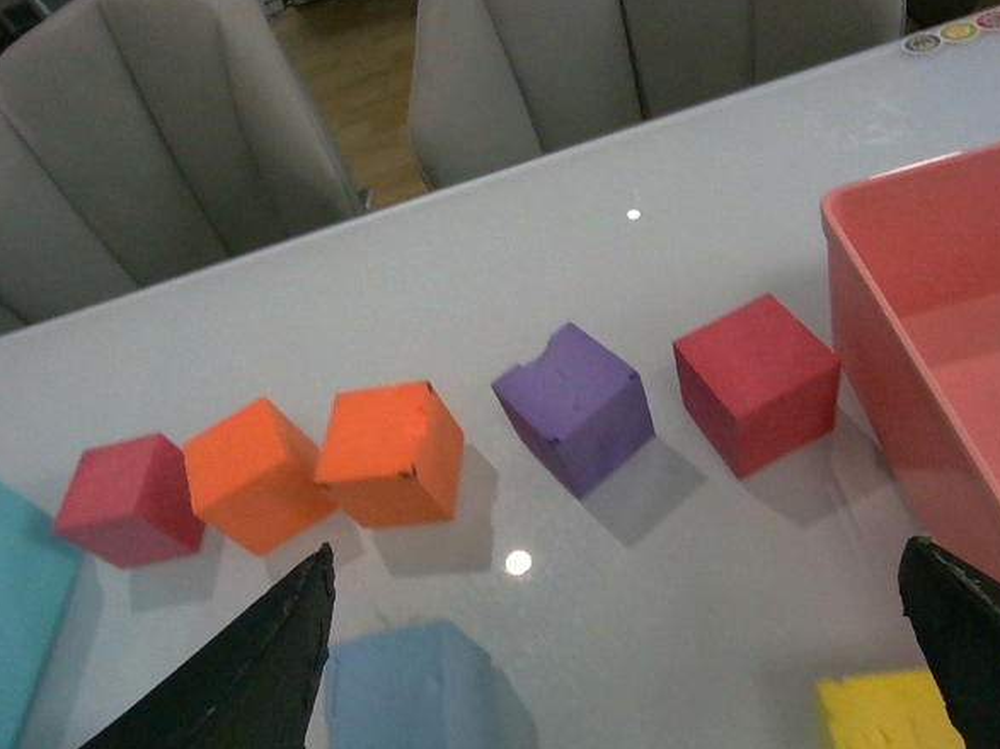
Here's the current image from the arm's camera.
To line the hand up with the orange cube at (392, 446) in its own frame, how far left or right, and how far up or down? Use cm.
8.5 cm left, 13.4 cm down
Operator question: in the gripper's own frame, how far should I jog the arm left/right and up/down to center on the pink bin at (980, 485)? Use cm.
14.5 cm right, 6.9 cm down
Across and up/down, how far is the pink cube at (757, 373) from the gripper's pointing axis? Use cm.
10.1 cm right, 8.2 cm down
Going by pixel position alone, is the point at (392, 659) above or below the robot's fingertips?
below
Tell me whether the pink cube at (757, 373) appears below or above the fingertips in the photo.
above
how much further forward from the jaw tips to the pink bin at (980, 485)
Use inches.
~4.4 in
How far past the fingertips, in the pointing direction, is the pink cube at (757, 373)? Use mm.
~221 mm
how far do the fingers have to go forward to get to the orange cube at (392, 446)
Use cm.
~23.3 cm
